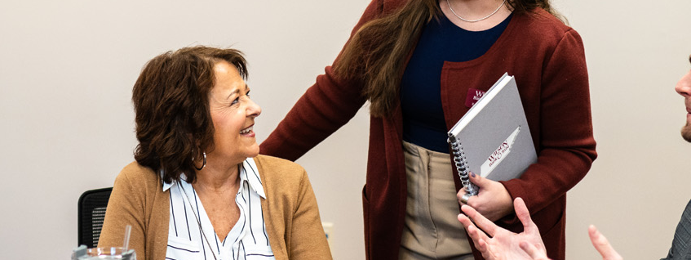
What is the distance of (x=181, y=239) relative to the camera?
204cm

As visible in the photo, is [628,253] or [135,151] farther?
[628,253]

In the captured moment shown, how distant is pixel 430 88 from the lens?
210 centimetres

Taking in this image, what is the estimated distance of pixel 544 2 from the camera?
84.3 inches

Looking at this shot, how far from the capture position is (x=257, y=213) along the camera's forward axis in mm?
2091

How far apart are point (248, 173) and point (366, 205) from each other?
291 mm

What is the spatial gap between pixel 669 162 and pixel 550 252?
1117 mm

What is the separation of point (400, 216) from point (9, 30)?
2202 millimetres

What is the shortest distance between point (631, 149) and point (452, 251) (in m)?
1.24

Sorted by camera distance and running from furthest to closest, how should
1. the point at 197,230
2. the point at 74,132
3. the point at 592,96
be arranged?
the point at 74,132 → the point at 592,96 → the point at 197,230

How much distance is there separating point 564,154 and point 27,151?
241 cm

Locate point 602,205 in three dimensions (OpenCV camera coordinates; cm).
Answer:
(85, 25, 320)

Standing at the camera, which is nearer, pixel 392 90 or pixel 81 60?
pixel 392 90

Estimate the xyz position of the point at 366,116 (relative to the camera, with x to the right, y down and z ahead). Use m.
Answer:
(0.07, -0.05, 3.38)

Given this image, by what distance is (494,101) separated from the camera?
192 cm

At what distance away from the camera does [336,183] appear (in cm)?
344

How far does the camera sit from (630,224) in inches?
126

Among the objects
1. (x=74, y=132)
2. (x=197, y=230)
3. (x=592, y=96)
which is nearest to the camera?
(x=197, y=230)

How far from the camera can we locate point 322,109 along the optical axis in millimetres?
2329

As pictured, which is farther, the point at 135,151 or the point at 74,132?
the point at 74,132

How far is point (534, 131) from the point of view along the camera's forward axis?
2.14m

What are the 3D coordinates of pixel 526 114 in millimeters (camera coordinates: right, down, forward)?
(397, -35, 2111)

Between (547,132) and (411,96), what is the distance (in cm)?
31
